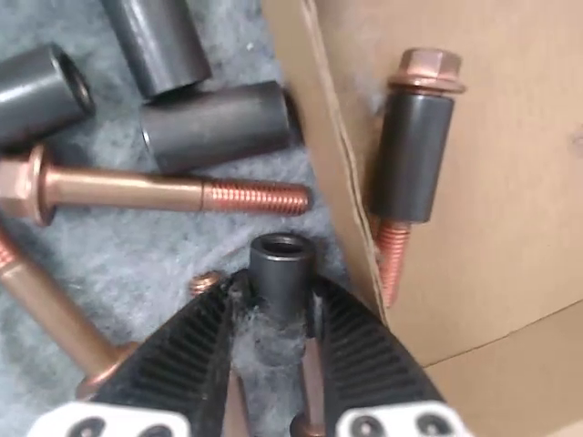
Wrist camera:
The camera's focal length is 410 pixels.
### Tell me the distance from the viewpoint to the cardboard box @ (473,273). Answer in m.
0.162

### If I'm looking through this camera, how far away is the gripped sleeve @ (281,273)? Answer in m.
0.113

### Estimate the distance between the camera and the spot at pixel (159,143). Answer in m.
0.108

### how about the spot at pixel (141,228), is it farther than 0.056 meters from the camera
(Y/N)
Y.

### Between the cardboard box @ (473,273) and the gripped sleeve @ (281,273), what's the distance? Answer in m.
0.089

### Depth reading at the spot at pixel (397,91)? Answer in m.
0.125

